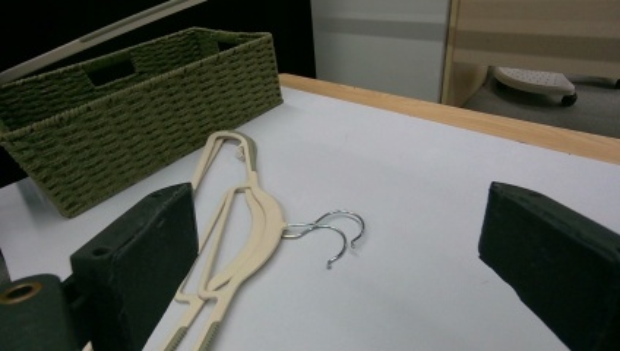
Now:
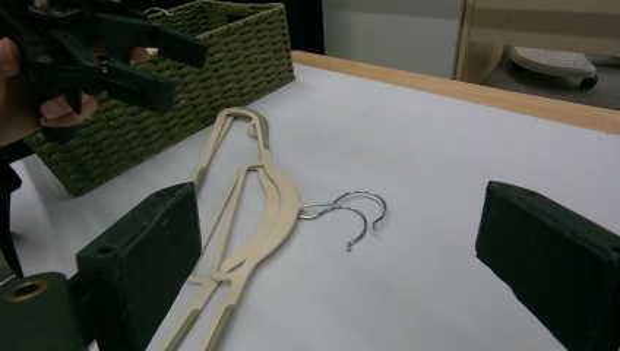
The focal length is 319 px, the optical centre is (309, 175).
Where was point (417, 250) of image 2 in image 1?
[393, 267]
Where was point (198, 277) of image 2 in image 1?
[185, 295]
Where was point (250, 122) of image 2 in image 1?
[239, 144]
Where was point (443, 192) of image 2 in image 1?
[419, 211]
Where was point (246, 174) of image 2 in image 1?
[234, 196]
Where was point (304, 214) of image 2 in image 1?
[288, 233]
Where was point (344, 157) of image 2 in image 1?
[327, 178]
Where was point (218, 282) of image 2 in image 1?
[205, 301]
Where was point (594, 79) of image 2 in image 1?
[573, 97]
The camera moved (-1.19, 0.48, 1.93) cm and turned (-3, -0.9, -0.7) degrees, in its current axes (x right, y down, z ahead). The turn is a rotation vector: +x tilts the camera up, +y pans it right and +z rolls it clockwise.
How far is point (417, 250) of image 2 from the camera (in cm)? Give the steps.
In image 1: (393, 267)
Lens distortion: small
Without the rotation = (393, 267) rotated by (3, 0.9, 0.7) degrees = (396, 251)
Disparity in x = 396 − 417 = -21 px
Pixels from centre = 396 − 309 = 87 px
Depth = (focal length × move right − pixels from centre × move ahead) / disparity = (319 × (-1.19) − 87 × 1.93) / (-21) = (-379.61 − 167.91) / (-21) = -547.52 / (-21) = 26.1 cm
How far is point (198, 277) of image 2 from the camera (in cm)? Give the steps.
In image 1: (185, 295)
Lens distortion: small
Without the rotation = (185, 295) rotated by (3, 0.9, 0.7) degrees = (192, 274)
Disparity in x = 192 − 198 = -6 px, too small to triangulate
Estimated depth ≈ 26.7 cm
